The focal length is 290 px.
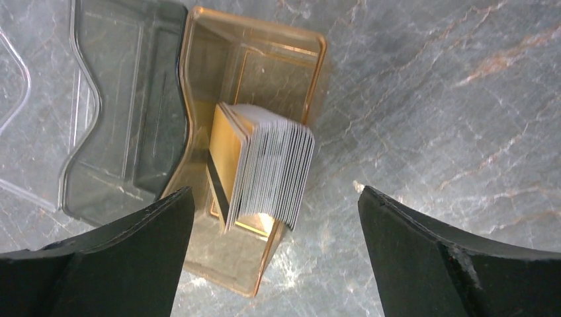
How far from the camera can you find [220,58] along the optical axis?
0.201 meters

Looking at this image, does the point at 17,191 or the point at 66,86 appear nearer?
the point at 66,86

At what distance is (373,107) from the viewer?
0.655 feet

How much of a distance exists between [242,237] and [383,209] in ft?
0.527

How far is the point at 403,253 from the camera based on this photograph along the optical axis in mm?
96

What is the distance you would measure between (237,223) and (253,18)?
6.50 inches

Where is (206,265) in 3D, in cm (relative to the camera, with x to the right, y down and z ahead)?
(-4.9, 7.2, 19.4)

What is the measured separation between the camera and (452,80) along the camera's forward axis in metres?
0.183

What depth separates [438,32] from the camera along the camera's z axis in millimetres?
181

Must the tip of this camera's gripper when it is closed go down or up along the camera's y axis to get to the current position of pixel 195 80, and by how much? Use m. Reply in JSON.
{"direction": "up", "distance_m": 0.066}

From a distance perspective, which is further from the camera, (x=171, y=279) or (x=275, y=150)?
(x=275, y=150)

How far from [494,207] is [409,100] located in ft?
0.300

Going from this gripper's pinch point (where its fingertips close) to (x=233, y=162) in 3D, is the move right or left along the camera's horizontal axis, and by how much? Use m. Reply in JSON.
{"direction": "left", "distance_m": 0.023}

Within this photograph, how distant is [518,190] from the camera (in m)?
0.183

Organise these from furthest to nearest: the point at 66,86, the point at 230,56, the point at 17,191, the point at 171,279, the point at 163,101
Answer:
1. the point at 17,191
2. the point at 66,86
3. the point at 163,101
4. the point at 230,56
5. the point at 171,279

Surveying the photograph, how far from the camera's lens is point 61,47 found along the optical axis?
0.269 metres

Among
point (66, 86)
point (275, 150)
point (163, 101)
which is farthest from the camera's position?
point (66, 86)

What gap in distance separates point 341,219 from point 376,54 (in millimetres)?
122

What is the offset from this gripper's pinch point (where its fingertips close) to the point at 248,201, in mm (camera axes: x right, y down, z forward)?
(-15, 6, 7)

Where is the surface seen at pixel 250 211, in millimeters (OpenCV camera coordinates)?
(-16, 29, 159)

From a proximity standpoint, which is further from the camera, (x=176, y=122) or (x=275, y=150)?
(x=176, y=122)

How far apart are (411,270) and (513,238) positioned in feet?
0.500

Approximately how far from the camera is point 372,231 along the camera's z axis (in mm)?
128

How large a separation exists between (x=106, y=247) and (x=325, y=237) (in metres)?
0.178

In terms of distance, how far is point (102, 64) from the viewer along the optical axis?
25.8cm

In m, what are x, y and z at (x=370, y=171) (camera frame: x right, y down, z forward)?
(0.067, 0.009, 0.208)

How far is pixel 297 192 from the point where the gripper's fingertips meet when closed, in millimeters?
12
